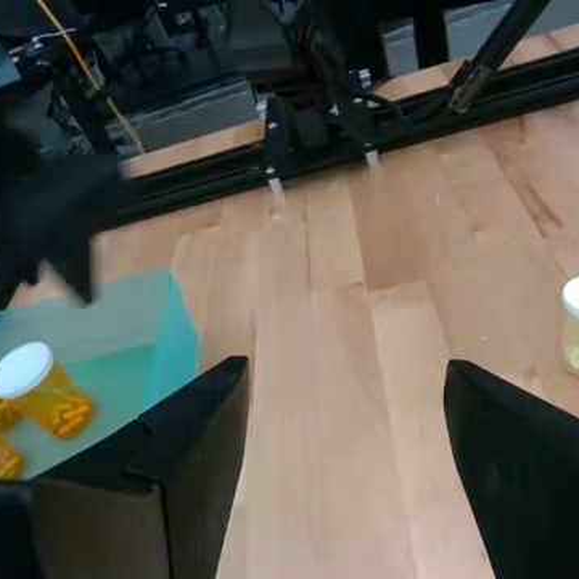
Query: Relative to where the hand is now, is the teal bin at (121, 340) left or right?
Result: left
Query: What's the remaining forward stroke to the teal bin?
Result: ~30.6 cm
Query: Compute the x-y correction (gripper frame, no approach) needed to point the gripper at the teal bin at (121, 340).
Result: 16.6 cm to the left, 13.2 cm down
